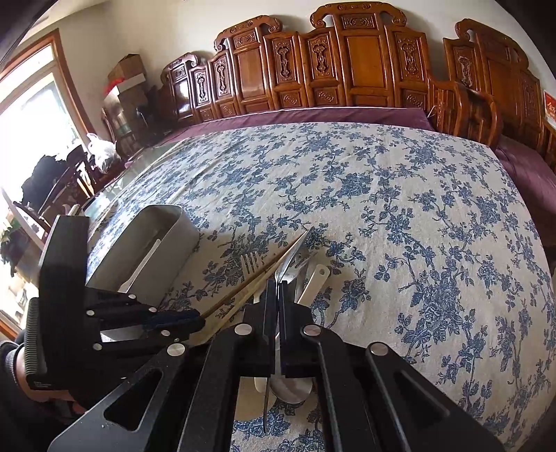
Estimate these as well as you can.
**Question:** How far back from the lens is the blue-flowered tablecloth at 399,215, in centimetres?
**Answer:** 24.5 cm

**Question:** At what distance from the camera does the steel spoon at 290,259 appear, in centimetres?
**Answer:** 22.7 cm

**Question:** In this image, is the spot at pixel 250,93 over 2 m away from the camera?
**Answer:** no

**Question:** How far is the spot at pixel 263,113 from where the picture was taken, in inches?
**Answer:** 44.5 in

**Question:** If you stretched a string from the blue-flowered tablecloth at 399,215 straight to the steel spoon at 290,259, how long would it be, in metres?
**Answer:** 0.155 m

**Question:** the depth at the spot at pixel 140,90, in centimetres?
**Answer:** 136.5 cm

